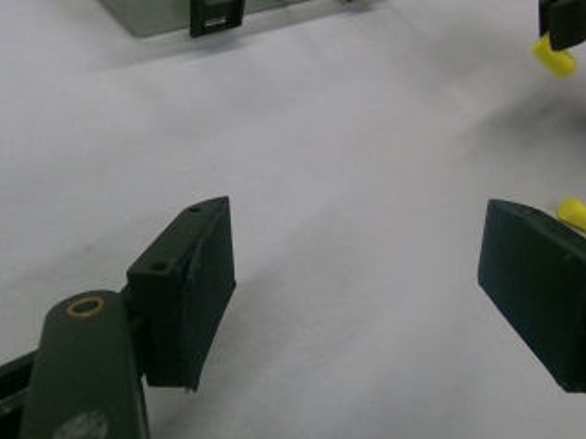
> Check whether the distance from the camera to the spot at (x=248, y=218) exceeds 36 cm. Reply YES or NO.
NO
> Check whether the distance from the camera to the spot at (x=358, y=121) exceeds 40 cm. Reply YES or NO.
NO
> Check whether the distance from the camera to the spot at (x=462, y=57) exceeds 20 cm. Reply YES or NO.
YES
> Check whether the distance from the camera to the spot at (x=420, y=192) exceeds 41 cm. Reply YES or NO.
NO
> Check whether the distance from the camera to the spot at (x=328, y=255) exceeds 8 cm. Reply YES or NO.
YES
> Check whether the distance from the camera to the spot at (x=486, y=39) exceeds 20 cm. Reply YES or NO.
YES
